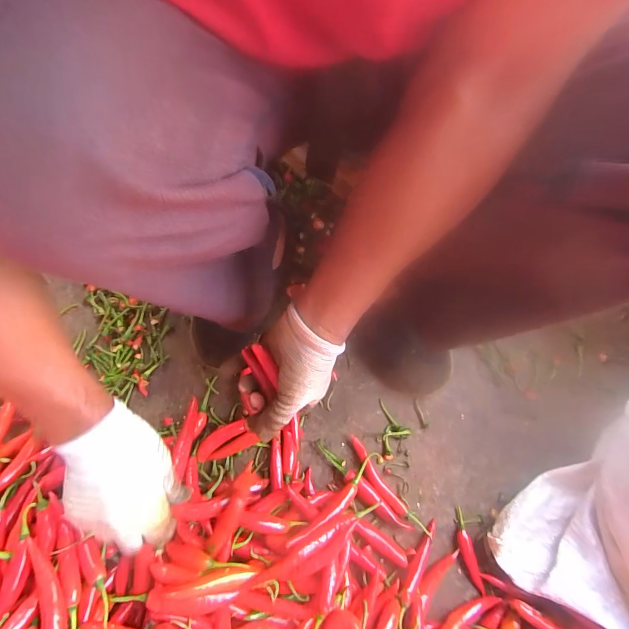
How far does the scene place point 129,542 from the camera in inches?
13.72

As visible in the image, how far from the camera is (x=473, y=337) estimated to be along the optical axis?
413 millimetres

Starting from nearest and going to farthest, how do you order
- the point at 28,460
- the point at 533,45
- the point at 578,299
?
the point at 533,45 < the point at 578,299 < the point at 28,460

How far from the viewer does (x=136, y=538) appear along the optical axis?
1.148 ft

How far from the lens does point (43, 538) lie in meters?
0.389

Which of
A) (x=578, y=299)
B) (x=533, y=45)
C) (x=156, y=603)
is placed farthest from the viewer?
(x=156, y=603)

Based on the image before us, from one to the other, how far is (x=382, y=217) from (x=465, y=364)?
353mm

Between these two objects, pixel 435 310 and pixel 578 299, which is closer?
pixel 578 299

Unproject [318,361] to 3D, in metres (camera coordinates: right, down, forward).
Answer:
(0.004, 0.043, 0.347)

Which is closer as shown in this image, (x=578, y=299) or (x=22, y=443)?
(x=578, y=299)

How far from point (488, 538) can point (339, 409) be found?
0.242 meters

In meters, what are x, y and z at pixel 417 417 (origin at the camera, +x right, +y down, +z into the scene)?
(0.144, 0.143, 0.527)

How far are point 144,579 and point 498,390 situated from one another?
1.646ft

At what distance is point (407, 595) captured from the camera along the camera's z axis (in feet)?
1.427

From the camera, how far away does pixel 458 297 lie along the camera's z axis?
0.428 metres

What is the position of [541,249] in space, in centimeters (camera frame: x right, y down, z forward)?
(19.9, -5.7, 33.0)

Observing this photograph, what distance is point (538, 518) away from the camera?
476mm

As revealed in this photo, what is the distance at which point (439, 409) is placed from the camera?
530mm

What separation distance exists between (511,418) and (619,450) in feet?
0.398

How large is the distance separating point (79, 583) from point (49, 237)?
0.391 metres

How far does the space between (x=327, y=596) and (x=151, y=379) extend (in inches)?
13.64

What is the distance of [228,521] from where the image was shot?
0.395 metres

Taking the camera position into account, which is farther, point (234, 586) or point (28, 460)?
point (28, 460)
